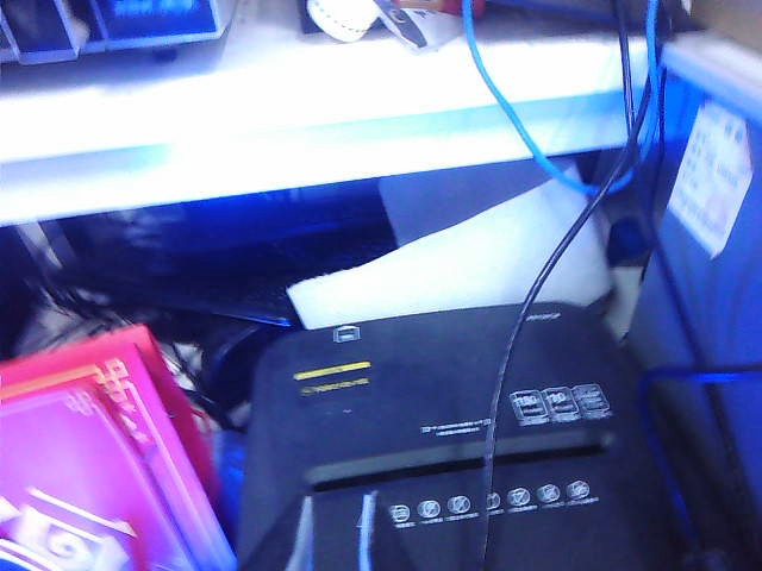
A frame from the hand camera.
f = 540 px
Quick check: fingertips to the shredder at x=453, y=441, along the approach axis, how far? approximately 0.231 m
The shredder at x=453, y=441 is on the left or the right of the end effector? right
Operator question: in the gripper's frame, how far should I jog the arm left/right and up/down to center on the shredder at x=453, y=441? 0.054 m right, 0.240 m down
